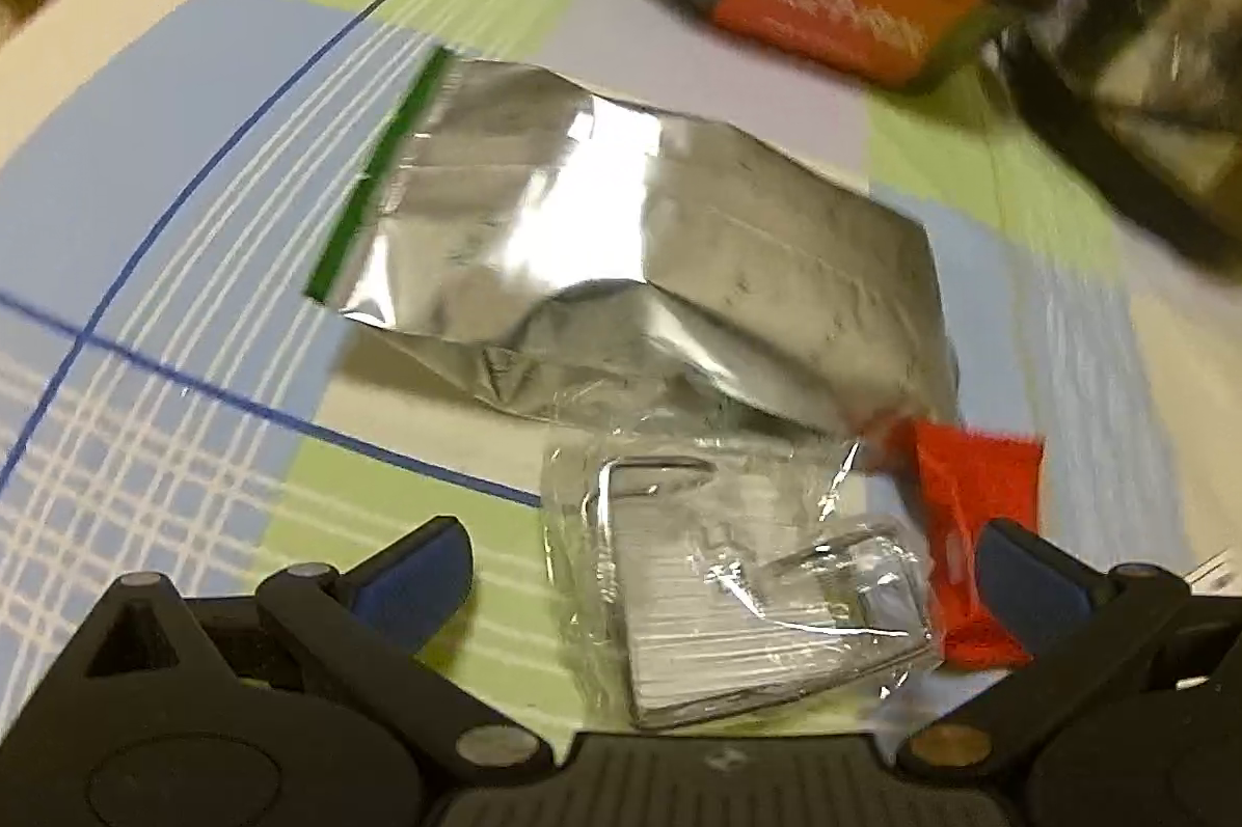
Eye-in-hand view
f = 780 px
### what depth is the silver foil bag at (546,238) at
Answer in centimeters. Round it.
Approximately 17 cm.

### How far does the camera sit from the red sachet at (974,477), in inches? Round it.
Its depth is about 8 in.

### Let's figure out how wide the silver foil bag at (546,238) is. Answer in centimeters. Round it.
That'd be about 7 cm.

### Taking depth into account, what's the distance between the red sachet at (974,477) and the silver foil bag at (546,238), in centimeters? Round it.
Best guess: 13 cm.

